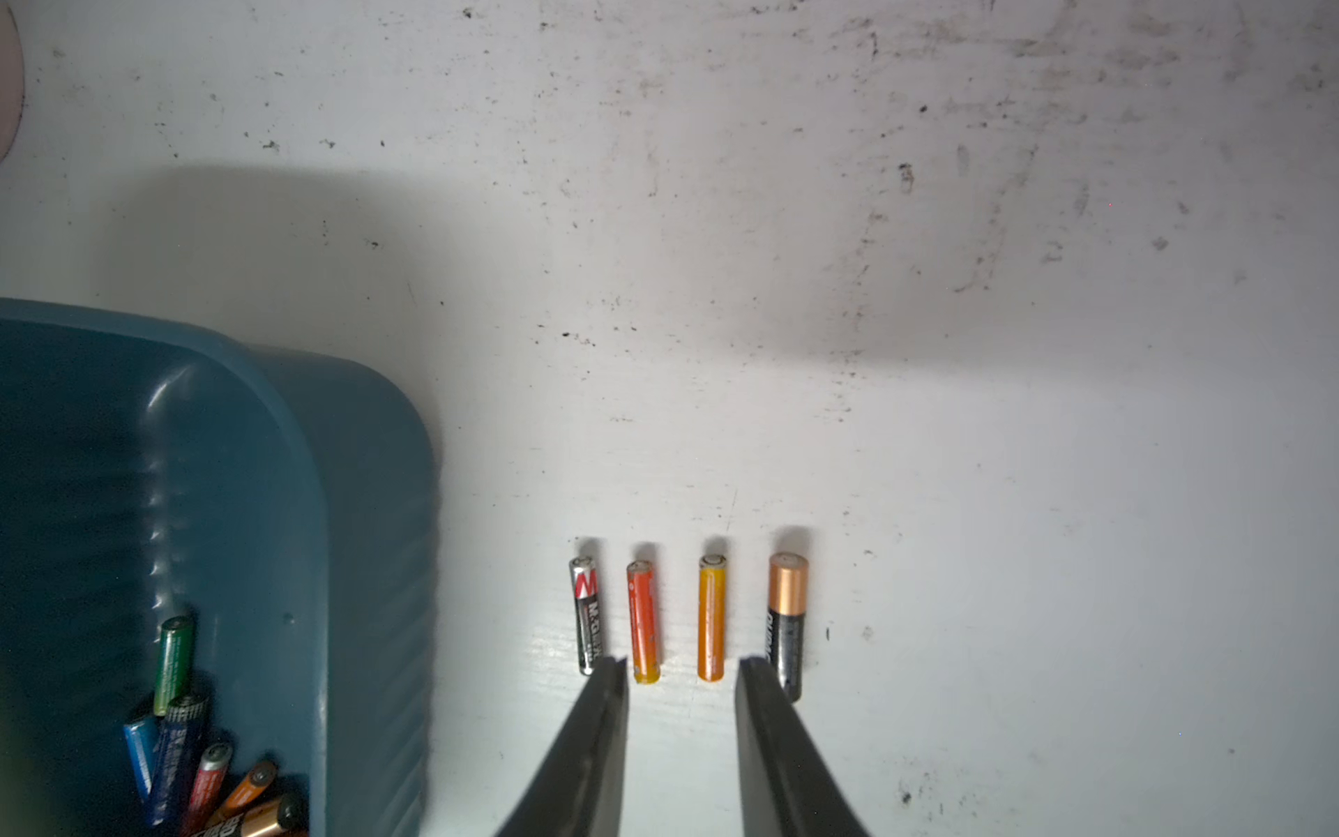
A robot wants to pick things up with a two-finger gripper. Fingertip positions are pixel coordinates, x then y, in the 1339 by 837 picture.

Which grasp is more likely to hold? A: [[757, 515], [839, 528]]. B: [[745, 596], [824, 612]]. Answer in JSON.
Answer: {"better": "B", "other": "misses"}

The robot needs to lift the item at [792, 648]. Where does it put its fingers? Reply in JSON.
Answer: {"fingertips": [[736, 603], [833, 612]]}

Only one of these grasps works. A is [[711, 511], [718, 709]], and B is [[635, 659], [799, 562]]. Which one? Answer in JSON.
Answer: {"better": "A", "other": "slips"}

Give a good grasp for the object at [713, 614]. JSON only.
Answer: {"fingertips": [[683, 610], [743, 615]]}

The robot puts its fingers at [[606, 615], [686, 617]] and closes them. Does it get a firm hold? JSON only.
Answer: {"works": false, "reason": "blocked"}

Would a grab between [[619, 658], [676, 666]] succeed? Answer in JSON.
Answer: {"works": true}

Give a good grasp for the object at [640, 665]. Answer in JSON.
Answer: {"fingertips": [[628, 498], [661, 730]]}

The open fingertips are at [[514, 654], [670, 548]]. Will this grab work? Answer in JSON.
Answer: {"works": false, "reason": "slips"}

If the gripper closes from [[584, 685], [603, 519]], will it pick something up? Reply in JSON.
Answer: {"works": true}

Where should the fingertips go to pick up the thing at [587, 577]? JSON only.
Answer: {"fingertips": [[587, 702], [591, 499]]}

